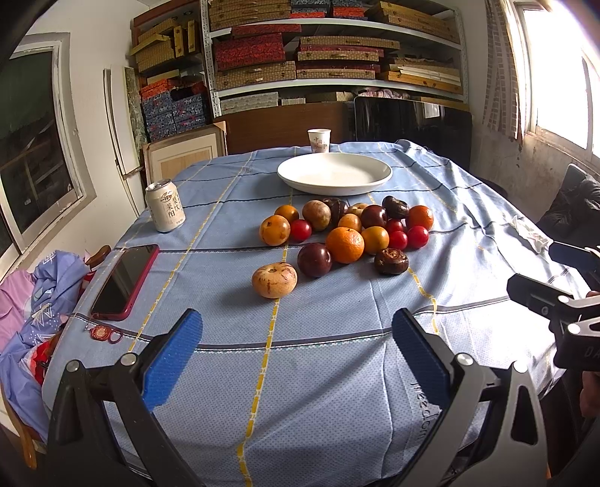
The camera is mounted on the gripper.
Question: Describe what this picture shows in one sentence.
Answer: A robot gripper with open jaws faces a cloth-covered table holding assorted round fruits and vegetables, a white plate, a cup, a can and a phone, with shelves of stacked boxes behind.

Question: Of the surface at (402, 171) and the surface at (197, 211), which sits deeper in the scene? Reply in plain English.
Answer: The farther one is the surface at (402, 171).

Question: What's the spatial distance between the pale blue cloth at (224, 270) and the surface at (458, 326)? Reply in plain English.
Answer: approx 27.6 cm

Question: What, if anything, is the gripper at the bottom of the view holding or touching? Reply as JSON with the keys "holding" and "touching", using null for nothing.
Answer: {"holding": null, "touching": null}

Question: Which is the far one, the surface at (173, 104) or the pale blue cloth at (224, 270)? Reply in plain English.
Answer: It's the surface at (173, 104).

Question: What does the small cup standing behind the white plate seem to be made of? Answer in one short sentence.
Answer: It seems to be made of paper.

